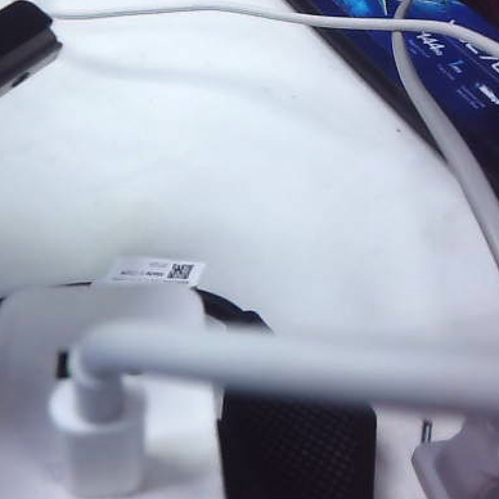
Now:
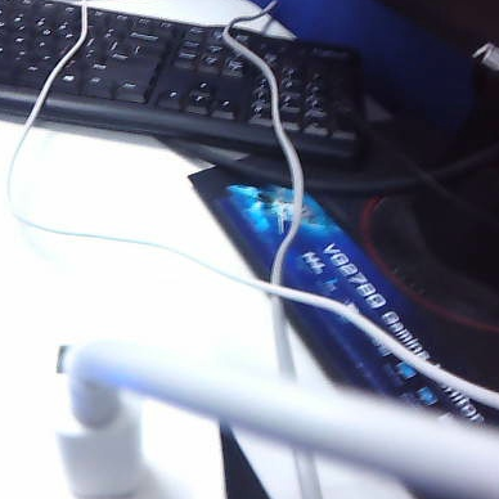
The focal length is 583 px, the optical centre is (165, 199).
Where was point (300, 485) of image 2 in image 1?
[432, 293]
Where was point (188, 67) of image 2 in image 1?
out of view
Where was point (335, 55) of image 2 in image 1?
out of view
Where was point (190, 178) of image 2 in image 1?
out of view
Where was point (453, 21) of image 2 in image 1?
out of view
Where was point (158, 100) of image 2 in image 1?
out of view
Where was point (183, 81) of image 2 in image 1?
out of view
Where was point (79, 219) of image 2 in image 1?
[132, 29]
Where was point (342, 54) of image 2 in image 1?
out of view
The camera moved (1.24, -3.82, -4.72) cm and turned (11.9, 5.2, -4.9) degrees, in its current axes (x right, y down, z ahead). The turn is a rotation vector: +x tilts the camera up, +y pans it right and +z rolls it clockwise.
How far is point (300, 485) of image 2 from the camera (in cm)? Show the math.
Match in image 1: (432, 293)
Lens distortion: small
Corrected for the turn = (432, 293) rotated by (-11.9, -5.2, 4.9) degrees = (370, 439)
Shift in x = 370 - 300 = 70 px
Pixels from centre = 370 - 165 = 205 px
Depth = (focal length × move right - pixels from centre × move ahead) / shift = (583 × 1.24 - 205 × (-4.72)) / 70 = (722.92 - (-967.6)) / 70 = 1690.52 / 70 = 24.2 cm
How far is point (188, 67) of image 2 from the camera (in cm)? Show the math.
Match in image 1: out of view, so can't triangulate
Estimated depth ≈ 43.9 cm
